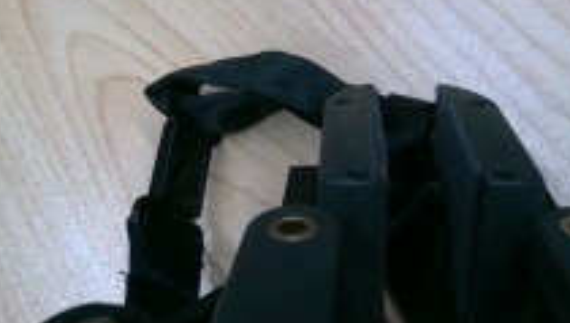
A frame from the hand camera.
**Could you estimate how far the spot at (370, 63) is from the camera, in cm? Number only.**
12.2

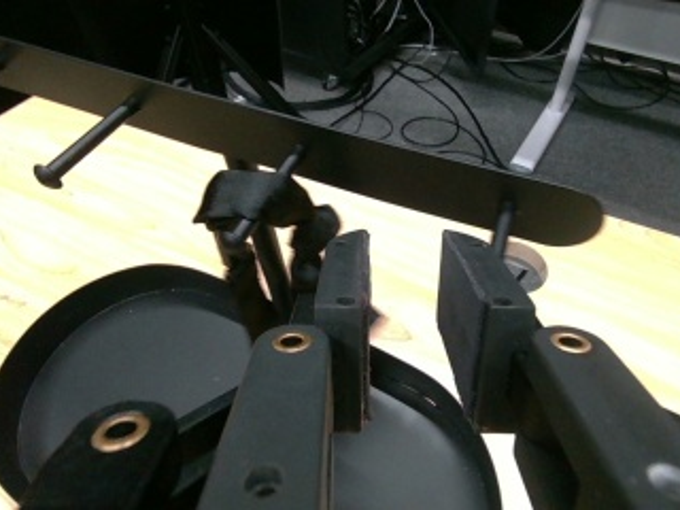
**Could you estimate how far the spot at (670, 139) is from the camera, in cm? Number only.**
139.9

